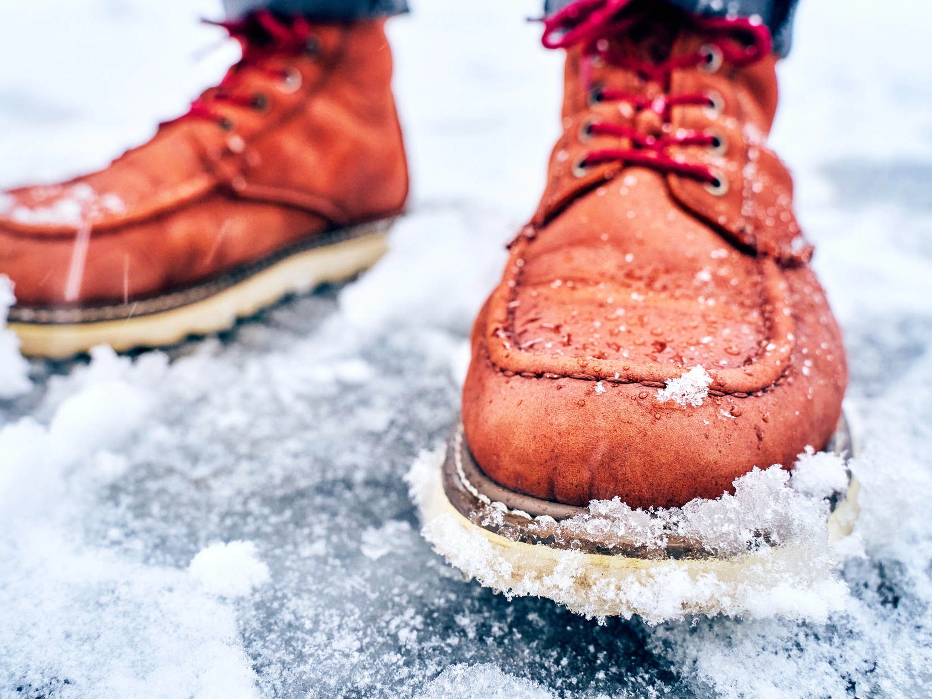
spatial distance the boot sole at x=617, y=565 to the red leather boot at x=638, y=321 (centimetres): 7.6
depth at the boot sole at x=617, y=565 (centimetres): 22.2
the red leather boot at x=638, y=321 breadth (centimetres): 11.2
